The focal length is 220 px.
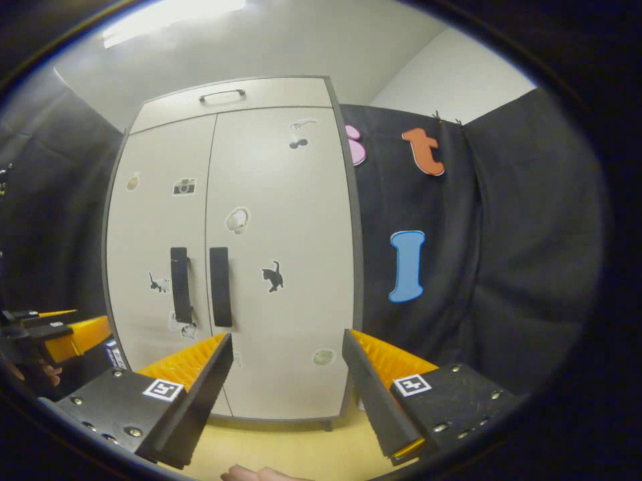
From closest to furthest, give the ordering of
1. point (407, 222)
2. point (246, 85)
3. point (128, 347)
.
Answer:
1. point (128, 347)
2. point (246, 85)
3. point (407, 222)

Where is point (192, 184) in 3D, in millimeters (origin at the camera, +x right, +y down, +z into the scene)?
(-227, -119, 321)

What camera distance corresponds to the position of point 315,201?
358mm

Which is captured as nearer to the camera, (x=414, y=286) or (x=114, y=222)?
(x=114, y=222)

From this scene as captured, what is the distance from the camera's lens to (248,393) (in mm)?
310

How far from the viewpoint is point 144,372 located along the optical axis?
61 mm

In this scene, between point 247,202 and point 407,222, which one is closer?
point 247,202

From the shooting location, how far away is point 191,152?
32.4 cm

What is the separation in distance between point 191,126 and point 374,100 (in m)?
2.508

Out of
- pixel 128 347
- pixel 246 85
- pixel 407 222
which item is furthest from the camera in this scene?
pixel 407 222

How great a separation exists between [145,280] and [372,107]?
1148mm

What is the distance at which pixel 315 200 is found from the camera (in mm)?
358

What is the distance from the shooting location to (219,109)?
34.1 centimetres

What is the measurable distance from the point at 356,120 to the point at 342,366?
100.8 centimetres

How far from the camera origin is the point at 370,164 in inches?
31.10

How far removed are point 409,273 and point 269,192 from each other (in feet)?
2.231

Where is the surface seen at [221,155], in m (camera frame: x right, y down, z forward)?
(-0.177, -0.182, 0.334)

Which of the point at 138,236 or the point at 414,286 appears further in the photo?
the point at 414,286

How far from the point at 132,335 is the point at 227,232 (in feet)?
1.109

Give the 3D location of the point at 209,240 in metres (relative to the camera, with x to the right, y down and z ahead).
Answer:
(-0.185, 0.000, 0.322)

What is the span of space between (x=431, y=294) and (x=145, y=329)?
989 millimetres

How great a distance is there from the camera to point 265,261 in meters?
0.337

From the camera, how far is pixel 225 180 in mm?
333
